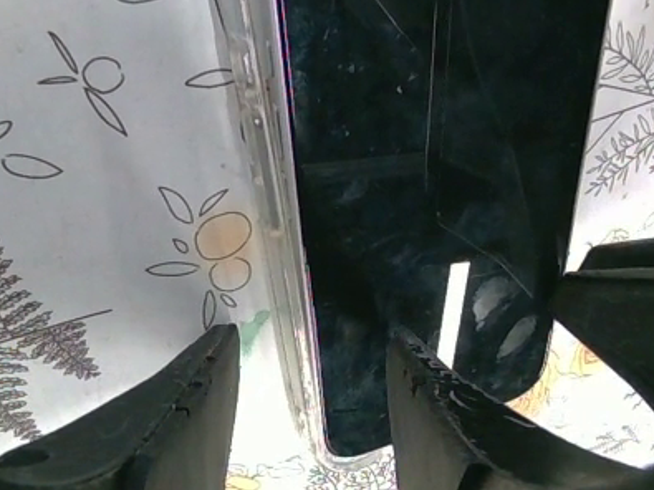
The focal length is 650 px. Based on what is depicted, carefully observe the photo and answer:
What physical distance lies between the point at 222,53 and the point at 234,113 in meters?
0.012

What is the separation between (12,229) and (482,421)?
0.291 feet

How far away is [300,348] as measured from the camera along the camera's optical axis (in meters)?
0.157

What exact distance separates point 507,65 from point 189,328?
0.289 feet

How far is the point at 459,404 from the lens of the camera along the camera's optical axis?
96mm

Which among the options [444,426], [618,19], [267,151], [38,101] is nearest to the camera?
[444,426]

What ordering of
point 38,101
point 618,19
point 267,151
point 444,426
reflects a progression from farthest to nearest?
point 618,19
point 267,151
point 38,101
point 444,426

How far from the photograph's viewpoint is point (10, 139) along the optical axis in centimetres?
11.1

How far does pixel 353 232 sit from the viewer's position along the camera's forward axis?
0.449 ft

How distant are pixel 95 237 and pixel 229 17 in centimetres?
4.9

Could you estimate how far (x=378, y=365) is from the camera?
16.1cm

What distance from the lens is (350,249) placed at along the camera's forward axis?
5.47 inches

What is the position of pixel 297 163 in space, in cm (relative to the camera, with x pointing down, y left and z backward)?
(-1.6, 0.6, -12.5)

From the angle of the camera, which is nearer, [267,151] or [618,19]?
[267,151]

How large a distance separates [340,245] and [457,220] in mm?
28

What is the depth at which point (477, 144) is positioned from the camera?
13.8 cm

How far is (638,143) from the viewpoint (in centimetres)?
19.4

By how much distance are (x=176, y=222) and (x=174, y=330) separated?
2.6 cm

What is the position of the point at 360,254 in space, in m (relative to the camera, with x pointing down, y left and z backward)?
(0.002, -0.007, -0.141)

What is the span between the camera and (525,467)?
70 mm

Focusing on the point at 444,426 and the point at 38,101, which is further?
the point at 38,101

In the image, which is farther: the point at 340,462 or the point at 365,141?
the point at 340,462

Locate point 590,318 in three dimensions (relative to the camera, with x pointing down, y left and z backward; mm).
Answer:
(18, -65, -159)
